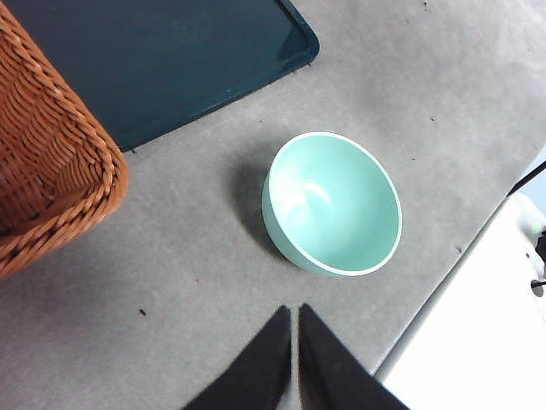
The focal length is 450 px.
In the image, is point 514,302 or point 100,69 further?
point 514,302

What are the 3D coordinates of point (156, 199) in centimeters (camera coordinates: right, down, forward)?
(-8.8, -0.4, 34.6)

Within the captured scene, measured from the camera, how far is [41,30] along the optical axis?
14.02 inches

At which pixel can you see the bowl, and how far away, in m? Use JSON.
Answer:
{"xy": [333, 205], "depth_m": 0.405}

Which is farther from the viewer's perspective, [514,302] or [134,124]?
[514,302]

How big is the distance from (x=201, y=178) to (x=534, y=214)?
1.373 feet

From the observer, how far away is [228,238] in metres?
0.359

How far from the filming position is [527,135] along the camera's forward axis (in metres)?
0.609

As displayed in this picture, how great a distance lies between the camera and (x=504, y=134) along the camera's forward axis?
0.586 meters

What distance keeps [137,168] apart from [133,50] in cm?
10.8

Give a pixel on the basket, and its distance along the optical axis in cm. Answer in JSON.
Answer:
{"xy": [40, 170], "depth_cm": 30.5}

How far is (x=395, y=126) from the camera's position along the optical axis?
498 millimetres

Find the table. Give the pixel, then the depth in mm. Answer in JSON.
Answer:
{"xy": [170, 300], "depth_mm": 321}

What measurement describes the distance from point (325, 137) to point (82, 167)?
187 mm

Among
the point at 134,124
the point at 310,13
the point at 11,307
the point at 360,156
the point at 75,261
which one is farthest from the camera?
the point at 310,13

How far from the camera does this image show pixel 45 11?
14.32 inches

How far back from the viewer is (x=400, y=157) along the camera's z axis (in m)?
0.481

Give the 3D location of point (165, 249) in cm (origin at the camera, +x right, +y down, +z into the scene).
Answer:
(-7.9, 3.3, 33.4)

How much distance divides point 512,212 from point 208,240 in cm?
37.8

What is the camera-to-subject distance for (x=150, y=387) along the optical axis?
0.968ft
